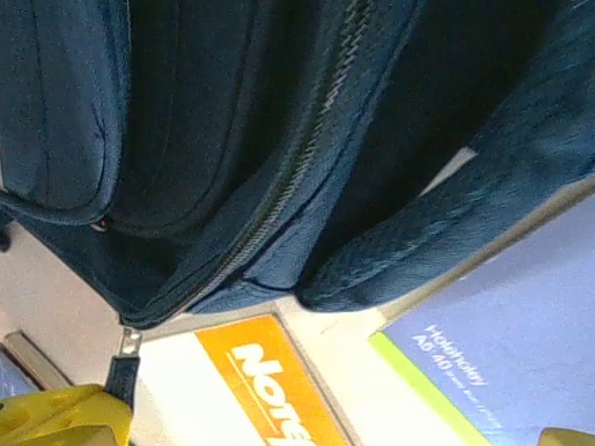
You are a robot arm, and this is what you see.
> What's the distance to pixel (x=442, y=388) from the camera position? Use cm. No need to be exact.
~19 centimeters
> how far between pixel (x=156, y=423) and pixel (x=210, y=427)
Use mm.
~60 millimeters
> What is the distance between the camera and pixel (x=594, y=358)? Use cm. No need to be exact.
~15 centimeters
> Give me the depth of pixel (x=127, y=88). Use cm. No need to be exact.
~14 centimeters
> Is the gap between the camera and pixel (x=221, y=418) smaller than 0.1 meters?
No
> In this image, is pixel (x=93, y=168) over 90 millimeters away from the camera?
Yes
